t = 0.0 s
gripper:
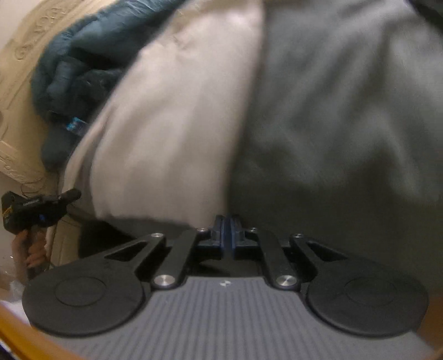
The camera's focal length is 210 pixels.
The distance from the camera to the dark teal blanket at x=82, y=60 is 641 mm.
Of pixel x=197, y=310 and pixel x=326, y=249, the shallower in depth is pixel x=197, y=310.
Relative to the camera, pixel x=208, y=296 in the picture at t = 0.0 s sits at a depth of 54 mm.
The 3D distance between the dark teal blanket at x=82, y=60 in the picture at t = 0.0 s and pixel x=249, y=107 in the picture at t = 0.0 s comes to 897 mm.
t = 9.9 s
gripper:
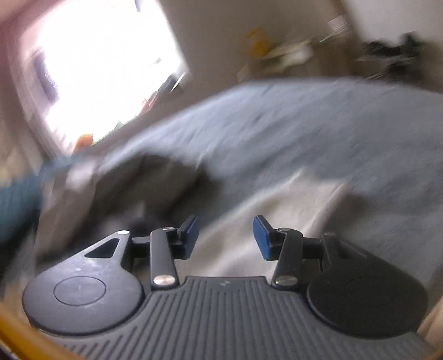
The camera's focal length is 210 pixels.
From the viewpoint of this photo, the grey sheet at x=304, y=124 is 386 mm away.
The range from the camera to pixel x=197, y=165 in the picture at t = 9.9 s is 327 mm.
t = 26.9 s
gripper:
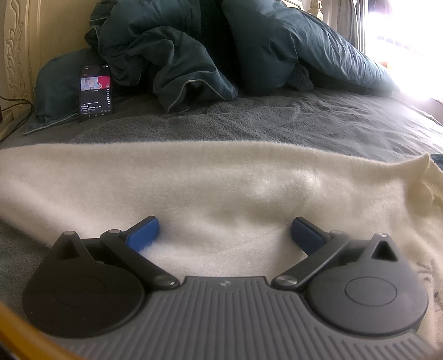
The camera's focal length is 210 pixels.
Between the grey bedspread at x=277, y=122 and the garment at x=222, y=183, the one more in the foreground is the garment.
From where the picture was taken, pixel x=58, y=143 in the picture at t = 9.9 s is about 1453 mm away.
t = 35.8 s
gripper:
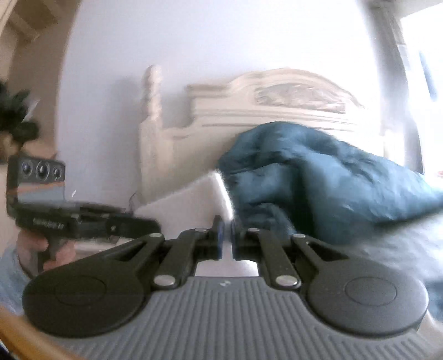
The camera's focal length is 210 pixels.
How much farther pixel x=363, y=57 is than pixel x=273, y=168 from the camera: 566 mm.
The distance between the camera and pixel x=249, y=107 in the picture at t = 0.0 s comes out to 186 mm.
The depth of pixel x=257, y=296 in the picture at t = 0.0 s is 53 mm.
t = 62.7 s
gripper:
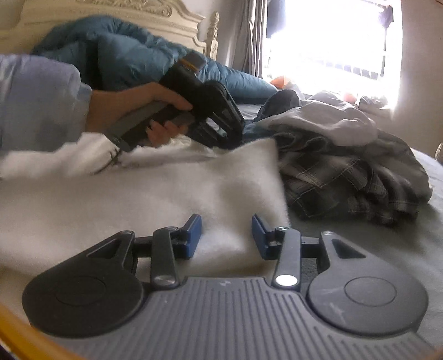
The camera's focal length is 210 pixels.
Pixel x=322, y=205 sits 202 mm from the camera.
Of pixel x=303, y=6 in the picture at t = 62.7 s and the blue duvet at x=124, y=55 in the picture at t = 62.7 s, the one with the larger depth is pixel x=303, y=6 in the picture at t = 62.7 s.
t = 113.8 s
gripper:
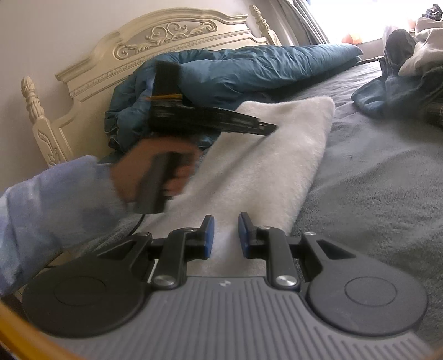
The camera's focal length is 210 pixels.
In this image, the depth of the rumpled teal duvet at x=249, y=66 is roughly 658 mm.
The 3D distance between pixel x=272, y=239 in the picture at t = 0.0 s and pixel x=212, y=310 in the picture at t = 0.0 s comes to 49 mm.
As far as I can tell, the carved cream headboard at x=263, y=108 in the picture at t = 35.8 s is 1126 mm from the camera.
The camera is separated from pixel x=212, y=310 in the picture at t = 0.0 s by 48 mm.
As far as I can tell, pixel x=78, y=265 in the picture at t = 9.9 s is 57 mm from the camera.
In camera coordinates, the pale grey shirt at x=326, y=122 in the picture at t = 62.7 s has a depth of 258 mm.
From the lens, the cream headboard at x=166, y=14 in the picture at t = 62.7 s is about 1123 mm away.
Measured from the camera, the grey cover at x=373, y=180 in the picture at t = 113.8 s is 158 mm away.
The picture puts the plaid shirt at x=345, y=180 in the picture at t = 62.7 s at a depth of 203 mm.
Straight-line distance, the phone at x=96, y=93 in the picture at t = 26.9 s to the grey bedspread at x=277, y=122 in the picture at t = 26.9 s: 367 mm.
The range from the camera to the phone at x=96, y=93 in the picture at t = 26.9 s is 351 mm.
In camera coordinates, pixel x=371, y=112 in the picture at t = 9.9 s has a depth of 323 mm.
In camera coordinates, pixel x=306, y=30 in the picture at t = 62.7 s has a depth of 1851 mm.
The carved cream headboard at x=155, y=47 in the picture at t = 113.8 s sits 1030 mm from the camera.
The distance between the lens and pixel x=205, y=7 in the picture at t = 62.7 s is 1390 mm.
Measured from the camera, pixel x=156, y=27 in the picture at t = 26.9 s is 335 mm away.
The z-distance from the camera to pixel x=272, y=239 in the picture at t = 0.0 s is 88 mm.
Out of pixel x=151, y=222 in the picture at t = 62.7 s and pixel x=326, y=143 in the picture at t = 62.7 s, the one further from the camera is pixel x=326, y=143 in the picture at t = 62.7 s.
